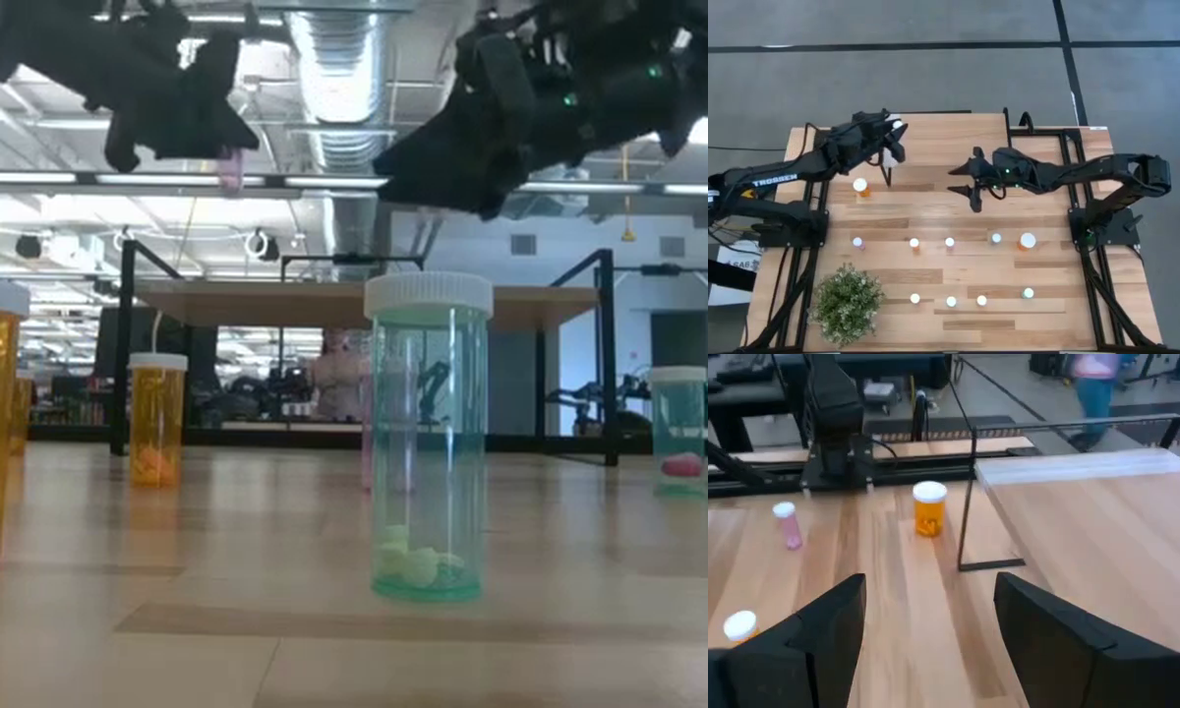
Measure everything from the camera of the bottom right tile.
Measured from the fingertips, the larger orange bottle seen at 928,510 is 32.1 centimetres away.
